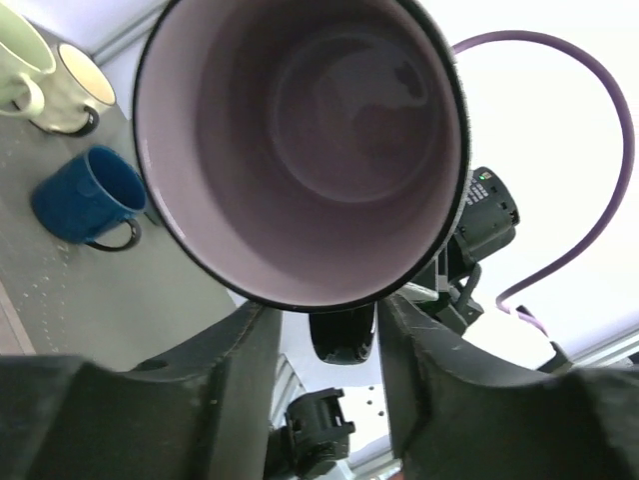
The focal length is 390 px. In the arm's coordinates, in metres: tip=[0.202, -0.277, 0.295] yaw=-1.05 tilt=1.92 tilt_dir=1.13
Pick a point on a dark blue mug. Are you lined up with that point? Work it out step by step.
Dark blue mug: pixel (96, 194)
Where the gripper would land, going straight down: left of the image
Gap right in the image ≈ -0.154 m (as if seen from straight overhead; perspective puts the point's pixel right of the landing spot)
Gap up in the image ≈ 0.260 m
Image right, in the arm's axes = (cos(yaw), sin(yaw)) = (cos(-1.05), sin(-1.05)) = (0.498, -0.867)
Image up, in the arm's axes = (-sin(yaw), cos(yaw)) = (0.867, 0.498)
Move = gap right × image right + gap up × image up = -0.154 × (0.498, -0.867) + 0.260 × (0.867, 0.498) = (0.149, 0.263) m
Target = tip + move = (0.202, -0.277) + (0.149, 0.263) = (0.351, -0.014) m
Length of the move = √(0.149² + 0.263²) = 0.302 m
Lined up (within 0.02 m)? 0.302 ≥ 0.02, so no
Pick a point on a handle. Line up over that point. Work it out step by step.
Handle: pixel (136, 230)
Where the gripper would land, going straight down: left of the image
Gap right in the image ≈ -0.106 m (as if seen from straight overhead; perspective puts the point's pixel right of the landing spot)
Gap up in the image ≈ 0.292 m
Image right, in the arm's axes = (cos(yaw), sin(yaw)) = (cos(-1.05), sin(-1.05)) = (0.498, -0.867)
Image up, in the arm's axes = (-sin(yaw), cos(yaw)) = (0.867, 0.498)
Move = gap right × image right + gap up × image up = -0.106 × (0.498, -0.867) + 0.292 × (0.867, 0.498) = (0.200, 0.237) m
Target = tip + move = (0.202, -0.277) + (0.200, 0.237) = (0.402, -0.040) m
Length of the move = √(0.200² + 0.237²) = 0.310 m
Lined up before the move (within 0.02 m)? 0.310 ≥ 0.02, so no
